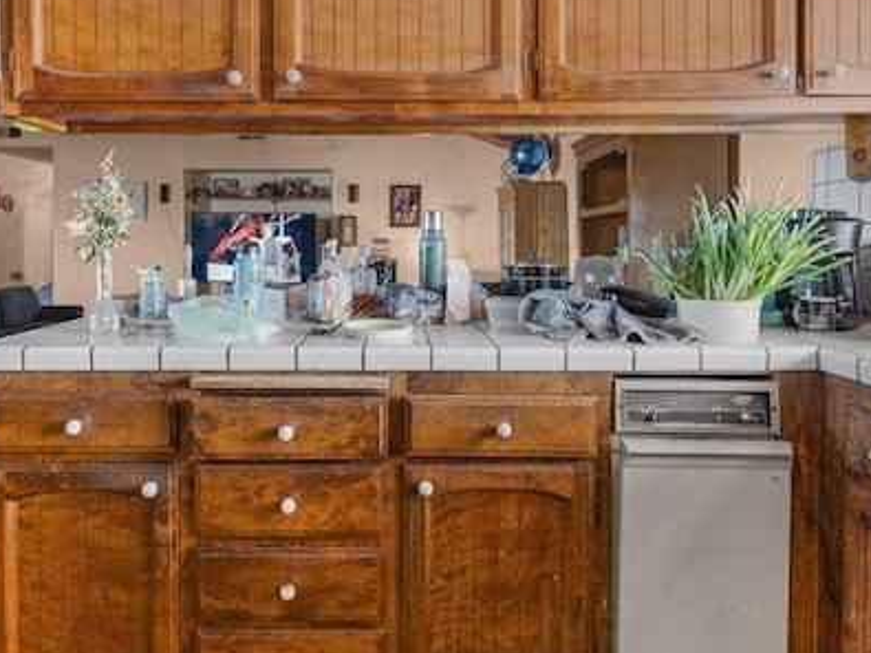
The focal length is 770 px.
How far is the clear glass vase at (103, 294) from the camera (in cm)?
193.9
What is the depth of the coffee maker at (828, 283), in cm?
203.7
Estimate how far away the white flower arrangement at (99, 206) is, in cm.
200.6
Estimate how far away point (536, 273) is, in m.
2.33
